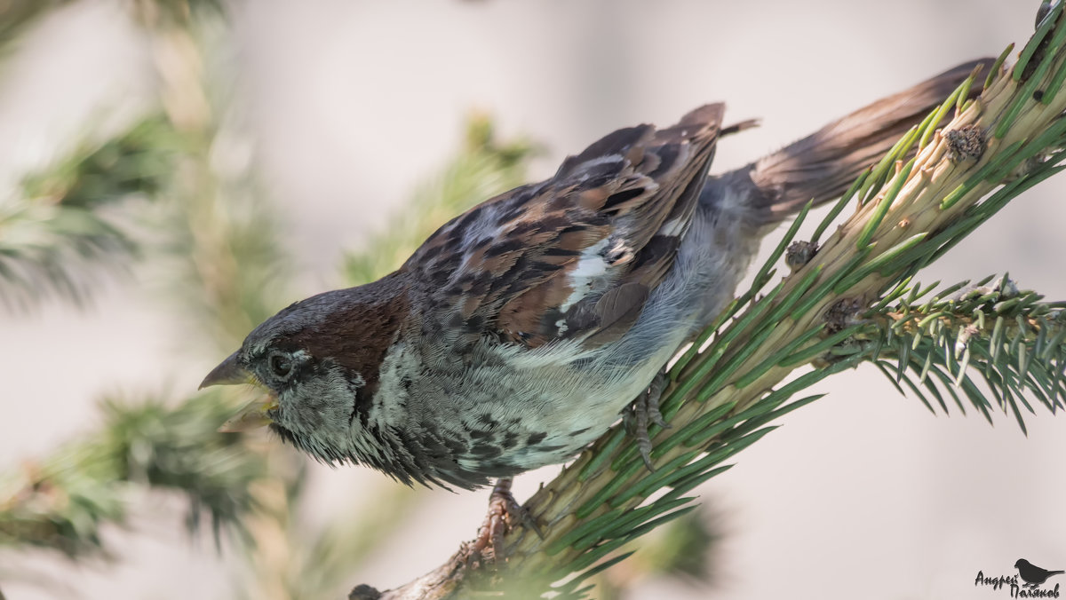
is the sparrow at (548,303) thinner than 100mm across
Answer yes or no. Yes
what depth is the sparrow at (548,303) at 0.208m
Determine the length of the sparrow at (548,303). 0.144m
